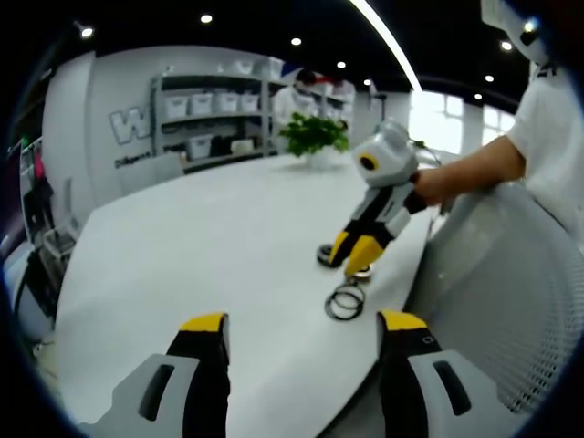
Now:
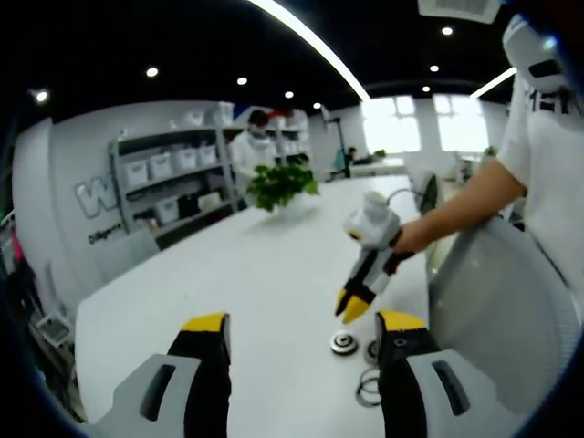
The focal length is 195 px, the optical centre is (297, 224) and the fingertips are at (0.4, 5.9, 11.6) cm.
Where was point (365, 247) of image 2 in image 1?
[375, 185]
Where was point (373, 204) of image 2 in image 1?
[396, 128]
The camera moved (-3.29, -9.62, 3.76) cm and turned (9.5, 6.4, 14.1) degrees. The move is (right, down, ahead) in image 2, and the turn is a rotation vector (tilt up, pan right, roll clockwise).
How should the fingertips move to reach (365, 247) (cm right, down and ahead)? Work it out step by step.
Match in image 1: (375, 185)
Lens distortion: too large to triangulate
Depth by eye ≈ 31.8 cm
Right of the camera ≈ 11.6 cm
Down from the camera ≈ 4.0 cm
From the fingertips = (right, down, depth) - fingertips = (11.6, 4.0, 31.8) - (0.4, 5.9, 11.6) = (11.2, -1.9, 20.2) cm
Is that point where the fingertips would close? no
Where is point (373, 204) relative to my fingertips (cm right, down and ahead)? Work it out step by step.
Match in image 1: (396, 128)
Lens distortion: too large to triangulate
Depth by eye ≈ 25.9 cm
Right of the camera ≈ 10.7 cm
Down from the camera ≈ -2.8 cm
From the fingertips = (right, down, depth) - fingertips = (10.7, -2.8, 25.9) - (0.4, 5.9, 11.6) = (10.3, -8.7, 14.3) cm
Is that point where the fingertips would close? no
